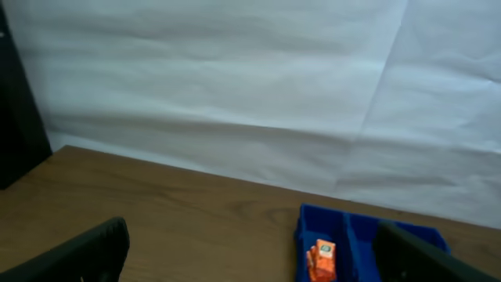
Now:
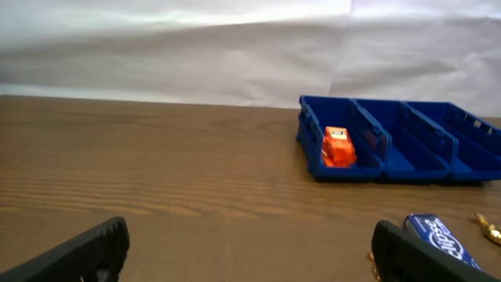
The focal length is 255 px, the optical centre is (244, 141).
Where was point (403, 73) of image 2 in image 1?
[405, 181]
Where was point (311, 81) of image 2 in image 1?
[320, 175]
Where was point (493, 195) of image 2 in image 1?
out of view
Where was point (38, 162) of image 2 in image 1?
hidden
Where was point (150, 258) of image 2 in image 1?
out of view
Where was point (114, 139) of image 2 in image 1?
[149, 214]
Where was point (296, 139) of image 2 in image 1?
[293, 236]
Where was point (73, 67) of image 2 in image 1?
[123, 135]
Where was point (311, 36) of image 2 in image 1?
[323, 143]
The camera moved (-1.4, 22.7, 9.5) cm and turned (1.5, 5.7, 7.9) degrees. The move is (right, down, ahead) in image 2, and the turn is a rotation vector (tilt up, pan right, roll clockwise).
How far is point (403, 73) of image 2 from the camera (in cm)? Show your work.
Same point in image 1: (405, 181)
Lens distortion: small
Corrected for the turn = (405, 181) rotated by (-1.5, -5.7, -7.9) degrees = (376, 166)
Disparity in y = 166 - 73 = 93 px
Pixels from centre = 166 - 141 = 25 px
Depth = (focal length × move down - pixels from centre × move ahead) / disparity = (255 × 22.7 - 25 × 9.5) / 93 = (5788.5 - 237.5) / 93 = 5551 / 93 = 59.7 cm
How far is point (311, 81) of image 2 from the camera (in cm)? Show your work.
Same point in image 1: (320, 175)
Lens distortion: small
Corrected for the turn = (320, 175) rotated by (-1.5, -5.7, -7.9) degrees = (298, 172)
Disparity in y = 172 - 81 = 91 px
Pixels from centre = 172 - 141 = 31 px
Depth = (focal length × move down - pixels from centre × move ahead) / disparity = (255 × 22.7 - 31 × 9.5) / 91 = (5788.5 - 294.5) / 91 = 5494 / 91 = 60.4 cm
